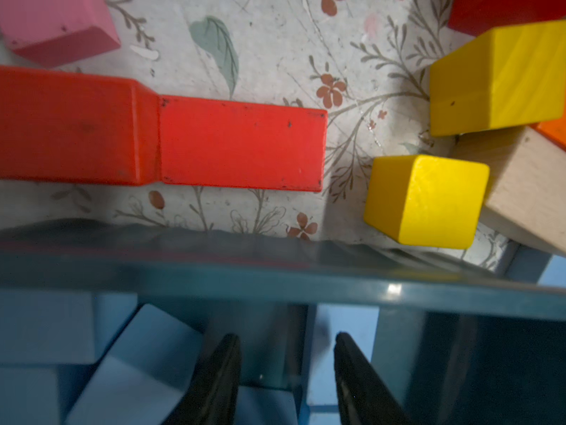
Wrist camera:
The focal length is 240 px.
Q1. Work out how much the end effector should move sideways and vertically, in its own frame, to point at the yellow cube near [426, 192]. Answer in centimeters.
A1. 4.3 cm to the right and 5.8 cm up.

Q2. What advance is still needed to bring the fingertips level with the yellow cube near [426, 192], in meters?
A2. 0.009 m.

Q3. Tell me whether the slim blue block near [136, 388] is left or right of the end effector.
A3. Left.

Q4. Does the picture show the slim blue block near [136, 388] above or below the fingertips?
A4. Below.

